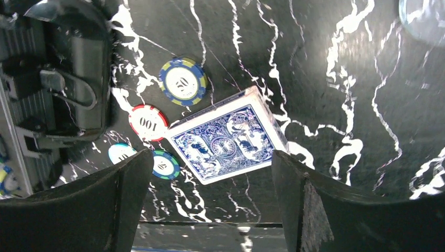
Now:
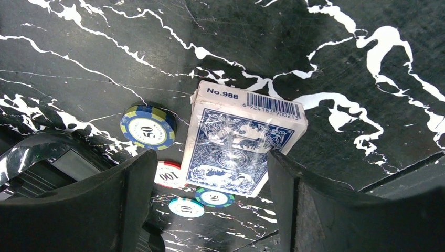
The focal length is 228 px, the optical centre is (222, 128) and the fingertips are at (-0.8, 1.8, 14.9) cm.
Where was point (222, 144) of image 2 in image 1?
[230, 133]
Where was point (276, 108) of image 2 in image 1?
[281, 139]
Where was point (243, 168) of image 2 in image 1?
[223, 158]
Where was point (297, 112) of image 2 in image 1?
[287, 150]
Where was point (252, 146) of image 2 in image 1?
[246, 149]
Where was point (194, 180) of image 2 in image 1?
[177, 142]
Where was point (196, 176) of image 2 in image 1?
[182, 140]
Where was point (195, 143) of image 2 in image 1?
[214, 119]
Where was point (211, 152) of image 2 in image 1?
[216, 133]
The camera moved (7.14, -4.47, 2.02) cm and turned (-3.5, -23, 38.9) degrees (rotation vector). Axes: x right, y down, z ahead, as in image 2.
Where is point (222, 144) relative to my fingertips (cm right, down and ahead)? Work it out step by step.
In image 1: (230, 133)
Lens distortion: small
Without the rotation = (230, 133) rotated by (3.5, 23, -38.9) degrees = (317, 81)
Shift in x = 317 − 222 = 95 px
Pixels from centre = 317 − 222 = 95 px
Depth = (focal length × move right − pixels from centre × move ahead) ÷ shift = (228 × 7.14 − 95 × 2.02) ÷ 95 = (1627.92 − 191.9) ÷ 95 = 1436.02 ÷ 95 = 15.1 cm
Right of the camera = (x − centre x) × depth ÷ focal length = (222 − 222) × 15.1 ÷ 228 = 0.0 cm
Down from the camera = (y − centre y) × depth ÷ focal length = (144 − 128) × 15.1 ÷ 228 = 1.1 cm
Offset = (right, down, depth) − fingertips = (0.0, 1.1, 15.1) − (-0.8, 1.8, 14.9) = (0.8, -0.7, 0.2) cm
Between the fingers? maybe
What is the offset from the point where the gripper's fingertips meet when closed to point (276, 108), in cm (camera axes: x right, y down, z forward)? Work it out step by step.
In image 1: (281, 139)
Lens distortion: small
Without the rotation = (281, 139) rotated by (3.5, 23, -38.9) degrees = (376, 44)
Shift in x = 376 − 276 = 100 px
Pixels from centre = 376 − 222 = 154 px
Depth = (focal length × move right − pixels from centre × move ahead) ÷ shift = (228 × 7.14 − 154 × 2.02) ÷ 100 = (1627.92 − 311.08) ÷ 100 = 1316.84 ÷ 100 = 13.2 cm
Right of the camera = (x − centre x) × depth ÷ focal length = (276 − 222) × 13.2 ÷ 228 = 3.1 cm
Down from the camera = (y − centre y) × depth ÷ focal length = (108 − 128) × 13.2 ÷ 228 = -1.2 cm
Offset = (right, down, depth) − fingertips = (3.1, -1.2, 13.2) − (-0.8, 1.8, 14.9) = (3.9, -3.0, -1.7) cm
Between the fingers? no
